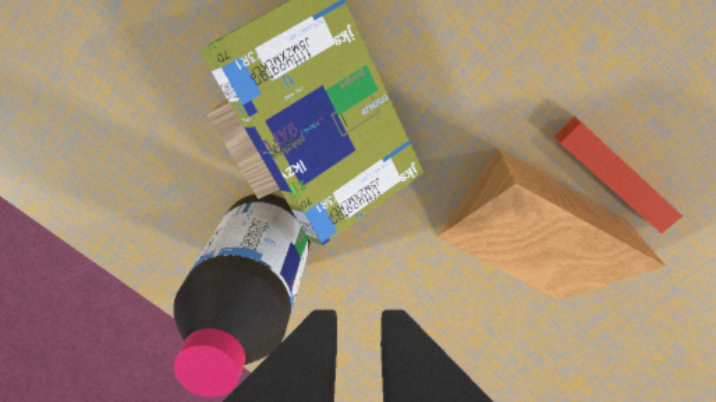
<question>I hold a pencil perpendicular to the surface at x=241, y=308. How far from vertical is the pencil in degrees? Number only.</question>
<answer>59</answer>
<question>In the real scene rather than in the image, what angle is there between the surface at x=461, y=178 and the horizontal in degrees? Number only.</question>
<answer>0</answer>
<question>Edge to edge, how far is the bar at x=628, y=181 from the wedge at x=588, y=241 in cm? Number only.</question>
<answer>0.8</answer>
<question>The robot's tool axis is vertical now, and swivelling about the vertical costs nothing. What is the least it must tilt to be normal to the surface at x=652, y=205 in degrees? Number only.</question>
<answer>0</answer>
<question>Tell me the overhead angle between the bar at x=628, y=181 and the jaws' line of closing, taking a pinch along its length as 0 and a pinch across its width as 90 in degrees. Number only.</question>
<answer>39</answer>
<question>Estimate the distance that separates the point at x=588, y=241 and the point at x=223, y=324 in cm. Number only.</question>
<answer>20.3</answer>
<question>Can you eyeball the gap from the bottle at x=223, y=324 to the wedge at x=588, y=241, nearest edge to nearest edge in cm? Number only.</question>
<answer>8.4</answer>
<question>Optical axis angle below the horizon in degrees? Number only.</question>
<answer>67</answer>
